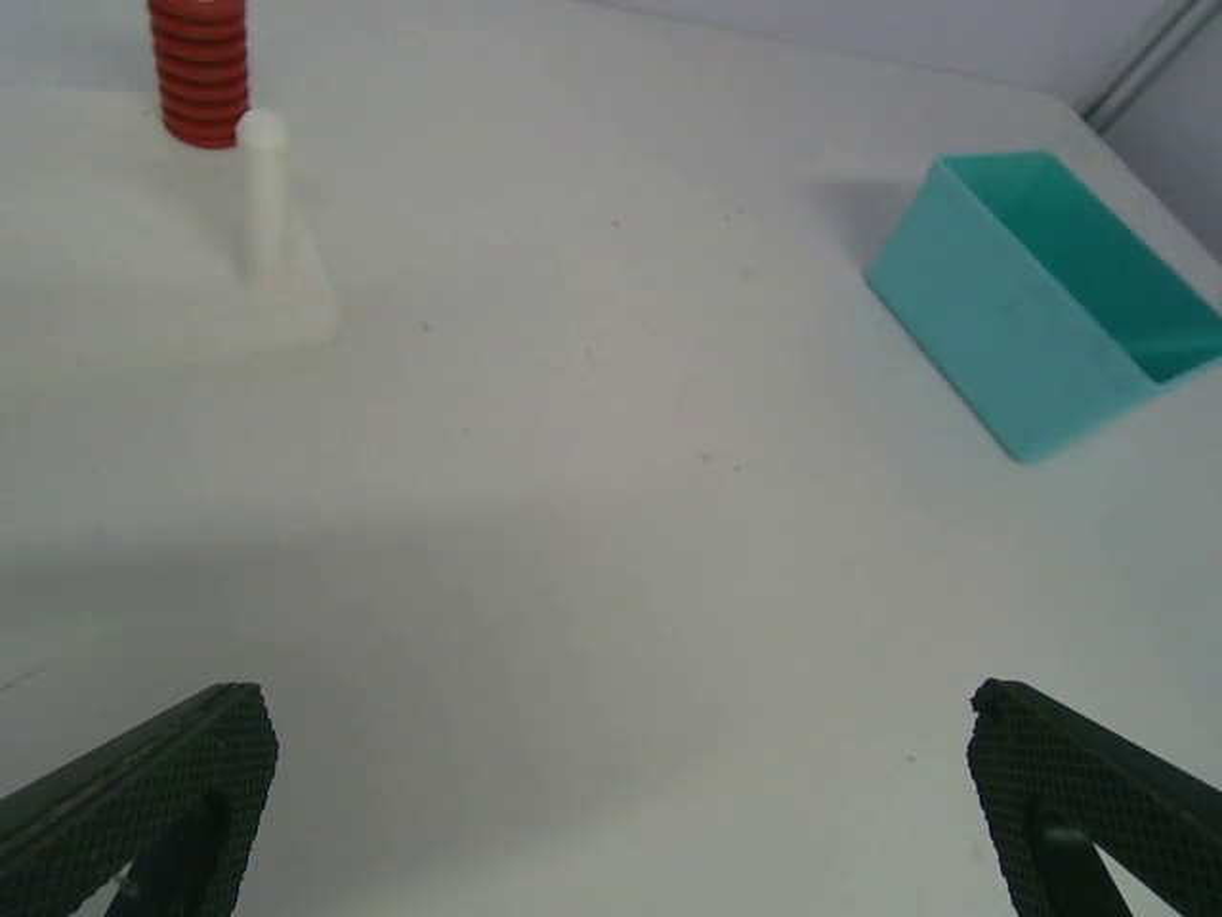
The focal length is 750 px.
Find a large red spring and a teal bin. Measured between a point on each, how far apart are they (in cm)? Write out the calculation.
Large red spring: pixel (197, 33), depth ≈ 23.6 cm
Teal bin: pixel (1041, 306), depth ≈ 31.8 cm
Difference across the image ≈ 32.4 cm
Depth difference = 31.8 - 23.6 = 8.2 cm
Distance = sqrt(difference across the image^2 + depth difference^2) = sqrt(32.4^2 + 8.2^2) = 33.4 cm
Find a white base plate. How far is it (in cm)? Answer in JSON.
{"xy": [121, 218], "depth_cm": 24.2}
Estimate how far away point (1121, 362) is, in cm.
30.0
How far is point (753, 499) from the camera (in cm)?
28.4
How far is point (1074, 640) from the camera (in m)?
0.301
